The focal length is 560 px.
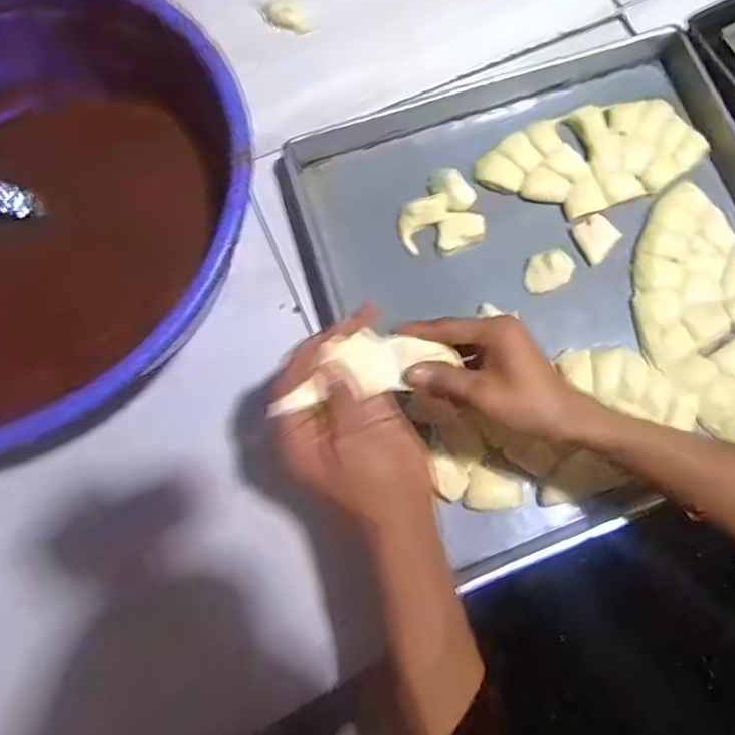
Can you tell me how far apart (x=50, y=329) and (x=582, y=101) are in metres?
0.641

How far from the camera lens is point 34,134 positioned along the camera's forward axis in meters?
0.623

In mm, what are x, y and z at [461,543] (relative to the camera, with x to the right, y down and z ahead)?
(87, 155, 523)

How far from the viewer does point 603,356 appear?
52.6cm

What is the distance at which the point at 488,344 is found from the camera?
36.7cm

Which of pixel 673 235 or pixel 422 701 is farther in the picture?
pixel 673 235

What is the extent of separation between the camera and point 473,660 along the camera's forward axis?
387mm

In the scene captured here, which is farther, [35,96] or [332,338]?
[35,96]

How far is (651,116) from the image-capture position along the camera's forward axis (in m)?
0.555

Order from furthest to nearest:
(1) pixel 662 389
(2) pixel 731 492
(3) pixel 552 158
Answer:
(3) pixel 552 158
(1) pixel 662 389
(2) pixel 731 492

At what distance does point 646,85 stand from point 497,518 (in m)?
0.518

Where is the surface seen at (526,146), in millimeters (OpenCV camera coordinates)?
(173, -240, 567)

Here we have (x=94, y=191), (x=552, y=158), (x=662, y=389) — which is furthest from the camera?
(x=94, y=191)

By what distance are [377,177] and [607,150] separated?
258 mm

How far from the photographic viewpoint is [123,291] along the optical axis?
688 mm

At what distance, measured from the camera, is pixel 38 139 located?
625 millimetres

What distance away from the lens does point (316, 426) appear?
14.85 inches

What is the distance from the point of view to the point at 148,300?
0.700 m

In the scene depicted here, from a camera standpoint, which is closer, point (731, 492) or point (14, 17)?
point (731, 492)

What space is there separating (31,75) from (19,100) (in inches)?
1.18

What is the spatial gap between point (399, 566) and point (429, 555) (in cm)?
2.1

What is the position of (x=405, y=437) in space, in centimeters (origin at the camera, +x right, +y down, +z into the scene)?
(2.7, 4.5, 37.9)

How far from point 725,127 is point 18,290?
29.84 inches
